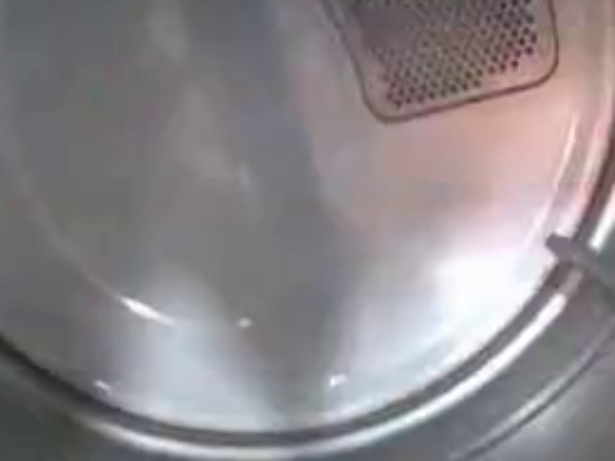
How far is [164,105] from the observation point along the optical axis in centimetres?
68.6

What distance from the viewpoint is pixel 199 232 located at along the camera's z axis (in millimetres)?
704

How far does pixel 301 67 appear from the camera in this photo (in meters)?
0.69

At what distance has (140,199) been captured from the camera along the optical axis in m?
0.70

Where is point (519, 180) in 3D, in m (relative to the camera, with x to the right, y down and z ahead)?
(0.183, -0.042, 0.678)

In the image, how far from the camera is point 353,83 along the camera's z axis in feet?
2.25

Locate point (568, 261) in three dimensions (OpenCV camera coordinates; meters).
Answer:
(0.211, 0.025, 0.627)

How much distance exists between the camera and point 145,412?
69.0 centimetres

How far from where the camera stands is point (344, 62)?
0.68 meters

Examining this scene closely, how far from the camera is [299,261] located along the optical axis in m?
0.70

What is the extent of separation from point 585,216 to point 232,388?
13.48 inches

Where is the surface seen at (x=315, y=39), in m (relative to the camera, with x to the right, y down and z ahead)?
(0.007, -0.163, 0.682)

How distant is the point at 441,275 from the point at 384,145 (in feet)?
0.41

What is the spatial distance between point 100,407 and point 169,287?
12.2 cm

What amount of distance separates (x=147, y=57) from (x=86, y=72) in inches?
2.08

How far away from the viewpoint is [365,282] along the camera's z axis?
0.70 meters

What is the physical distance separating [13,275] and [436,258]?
0.37 meters

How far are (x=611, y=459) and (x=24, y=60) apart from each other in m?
0.55
